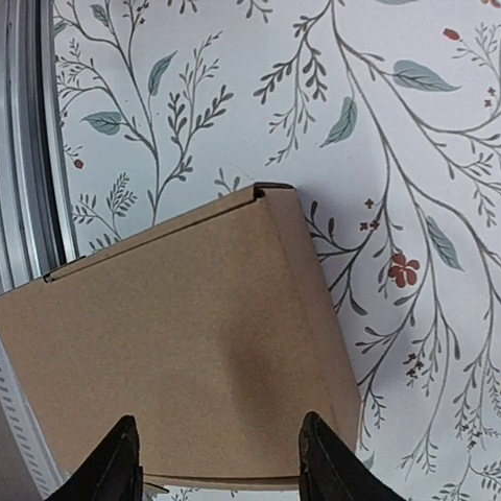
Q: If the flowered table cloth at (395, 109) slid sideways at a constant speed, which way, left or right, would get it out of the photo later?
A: left
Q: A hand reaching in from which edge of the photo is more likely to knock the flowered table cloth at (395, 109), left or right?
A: right
